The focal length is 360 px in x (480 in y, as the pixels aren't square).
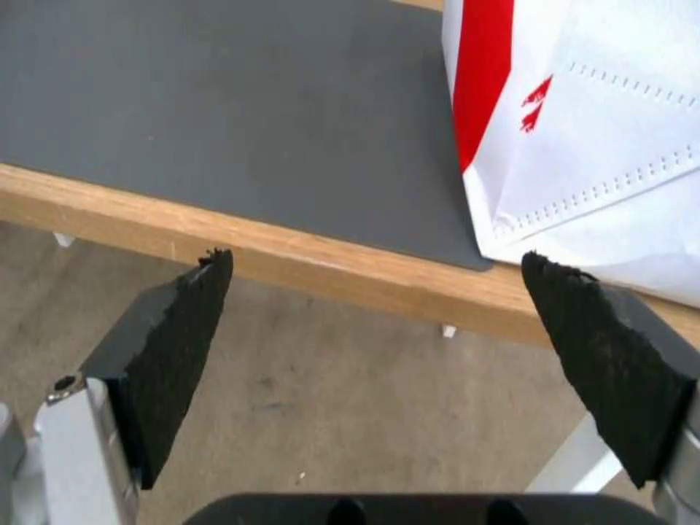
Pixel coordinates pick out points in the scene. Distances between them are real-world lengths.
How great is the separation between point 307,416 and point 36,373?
0.73m

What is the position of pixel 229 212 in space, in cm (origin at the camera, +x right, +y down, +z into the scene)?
(-8.0, -2.6, 23.5)

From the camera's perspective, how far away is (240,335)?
1.11m

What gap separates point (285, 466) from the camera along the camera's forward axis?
92.3 centimetres

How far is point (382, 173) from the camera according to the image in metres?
0.28

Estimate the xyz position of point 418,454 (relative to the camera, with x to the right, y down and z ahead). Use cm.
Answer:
(19.5, 40.3, 100.0)

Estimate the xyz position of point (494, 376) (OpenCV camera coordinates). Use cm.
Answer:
(48.5, 28.2, 118.4)

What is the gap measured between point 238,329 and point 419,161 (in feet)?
3.09

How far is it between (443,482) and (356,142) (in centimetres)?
88.2

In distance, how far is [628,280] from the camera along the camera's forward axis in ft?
0.76

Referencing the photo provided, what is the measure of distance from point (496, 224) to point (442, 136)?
118 millimetres

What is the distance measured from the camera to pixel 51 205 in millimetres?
221

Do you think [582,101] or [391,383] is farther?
[391,383]

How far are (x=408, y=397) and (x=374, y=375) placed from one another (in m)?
0.12

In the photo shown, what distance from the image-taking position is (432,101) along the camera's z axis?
35.8 centimetres

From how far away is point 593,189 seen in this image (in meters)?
0.20

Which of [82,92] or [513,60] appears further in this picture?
[82,92]

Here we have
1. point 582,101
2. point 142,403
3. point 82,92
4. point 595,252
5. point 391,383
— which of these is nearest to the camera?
point 142,403

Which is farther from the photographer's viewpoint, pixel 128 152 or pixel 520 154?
pixel 128 152

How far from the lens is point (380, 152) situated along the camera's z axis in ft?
0.98

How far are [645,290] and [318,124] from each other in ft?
0.86

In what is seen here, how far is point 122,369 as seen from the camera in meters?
0.07

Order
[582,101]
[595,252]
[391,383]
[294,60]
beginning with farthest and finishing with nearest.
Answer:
[391,383] → [294,60] → [595,252] → [582,101]
